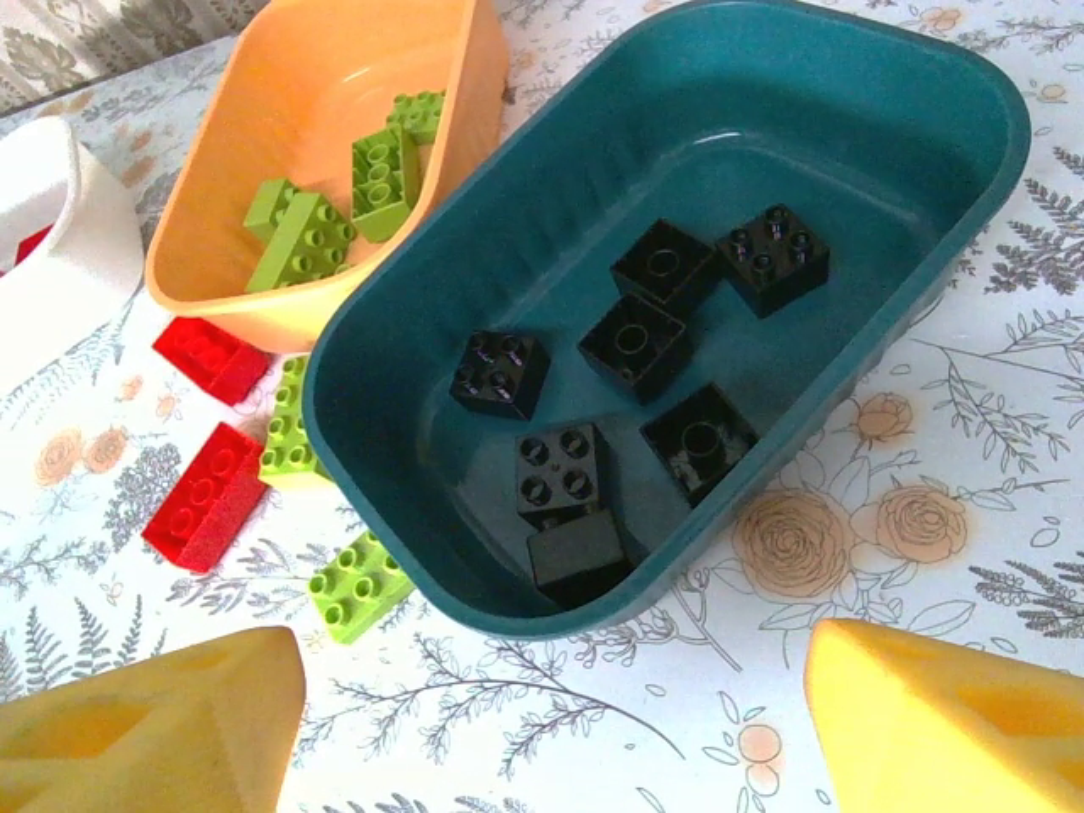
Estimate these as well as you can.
true width of the red lego at (193, 525) (inches) ... 1.5
the red lego at (193, 525) real-world length (inches) ... 2.5
the dark teal tub at (724, 110) depth (from camera) (inches) ... 11.7
distance from camera to the orange tub at (317, 68) (inches) ... 16.8
